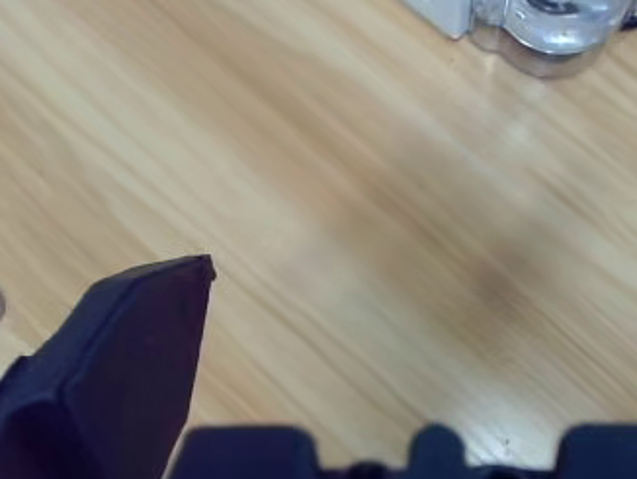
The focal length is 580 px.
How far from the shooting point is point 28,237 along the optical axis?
35.1 cm

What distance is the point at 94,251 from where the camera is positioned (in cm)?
34.1

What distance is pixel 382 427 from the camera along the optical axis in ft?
0.950

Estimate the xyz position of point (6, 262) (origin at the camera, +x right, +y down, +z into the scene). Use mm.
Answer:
(-164, 14, 349)

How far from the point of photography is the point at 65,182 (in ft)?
1.163

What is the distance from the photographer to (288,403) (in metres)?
0.302

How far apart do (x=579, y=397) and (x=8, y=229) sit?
318 millimetres

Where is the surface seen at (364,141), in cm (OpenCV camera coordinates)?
(2.6, -5.4, 32.8)

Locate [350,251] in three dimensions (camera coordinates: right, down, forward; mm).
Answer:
(17, 6, 315)

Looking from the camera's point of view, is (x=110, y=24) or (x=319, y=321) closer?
(x=319, y=321)

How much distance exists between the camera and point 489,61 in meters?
0.325

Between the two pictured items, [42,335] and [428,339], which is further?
[42,335]

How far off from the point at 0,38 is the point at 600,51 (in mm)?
345

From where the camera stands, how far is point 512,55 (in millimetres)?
314

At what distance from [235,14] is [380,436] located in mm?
252

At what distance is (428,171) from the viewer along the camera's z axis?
1.040ft

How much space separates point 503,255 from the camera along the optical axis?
29.8cm

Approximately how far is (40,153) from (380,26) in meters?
0.202

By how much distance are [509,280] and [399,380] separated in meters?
0.078

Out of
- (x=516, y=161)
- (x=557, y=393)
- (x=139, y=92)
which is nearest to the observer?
(x=557, y=393)

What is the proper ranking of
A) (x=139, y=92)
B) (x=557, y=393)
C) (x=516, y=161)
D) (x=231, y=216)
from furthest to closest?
(x=139, y=92), (x=231, y=216), (x=516, y=161), (x=557, y=393)

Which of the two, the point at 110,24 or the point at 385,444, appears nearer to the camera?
the point at 385,444

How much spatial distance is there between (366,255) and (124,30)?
0.194 metres
